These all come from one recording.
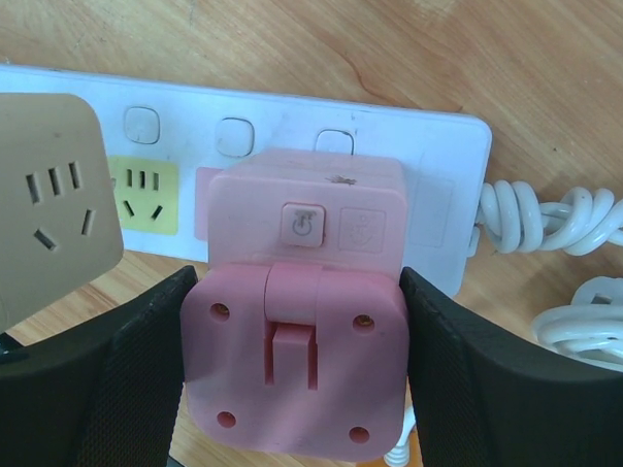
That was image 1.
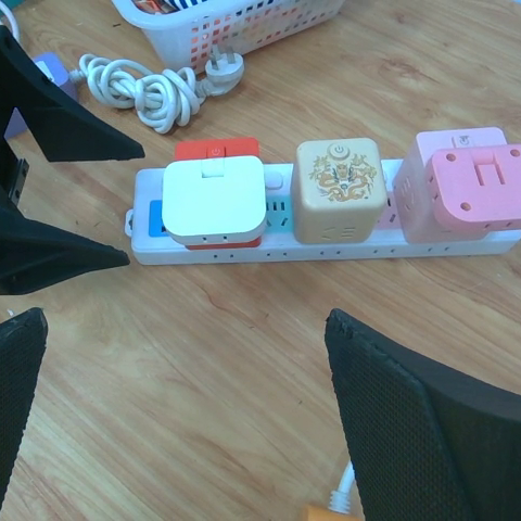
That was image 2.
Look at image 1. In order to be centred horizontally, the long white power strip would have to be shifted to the right.
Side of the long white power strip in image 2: left.
